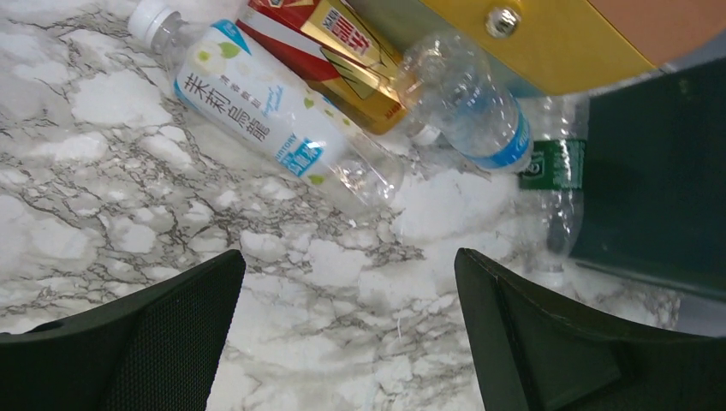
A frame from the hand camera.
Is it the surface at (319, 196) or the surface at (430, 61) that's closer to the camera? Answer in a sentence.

Between the surface at (319, 196) and the surface at (430, 61), the one more in the foreground is the surface at (430, 61).

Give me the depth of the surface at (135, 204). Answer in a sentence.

Seen from the camera, the surface at (135, 204) lies at a depth of 267mm.

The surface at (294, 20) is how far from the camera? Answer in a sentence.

From the lens, the surface at (294, 20) is about 247mm away.

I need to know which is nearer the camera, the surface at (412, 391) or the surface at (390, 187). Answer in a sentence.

Between the surface at (412, 391) and the surface at (390, 187), the one closer to the camera is the surface at (390, 187).

